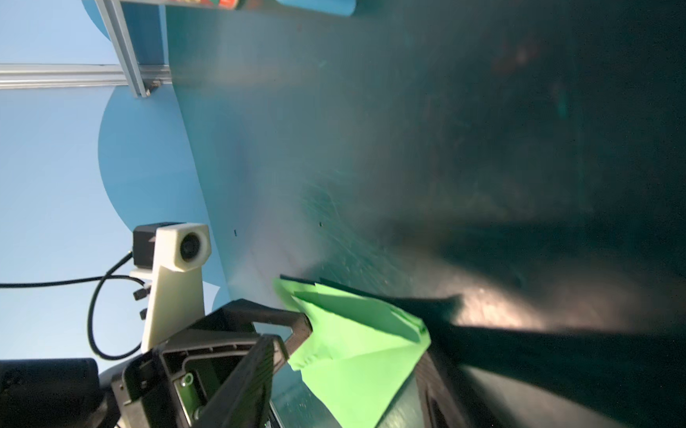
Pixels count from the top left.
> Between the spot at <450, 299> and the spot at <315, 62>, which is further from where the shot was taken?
the spot at <315, 62>
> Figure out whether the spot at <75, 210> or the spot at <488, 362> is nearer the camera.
the spot at <488, 362>
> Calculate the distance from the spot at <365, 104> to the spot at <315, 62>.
roughly 35mm
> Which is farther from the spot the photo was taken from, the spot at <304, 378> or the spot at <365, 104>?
the spot at <304, 378>
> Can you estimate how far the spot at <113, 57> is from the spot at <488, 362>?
roughly 856mm
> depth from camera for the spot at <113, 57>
roughly 590mm
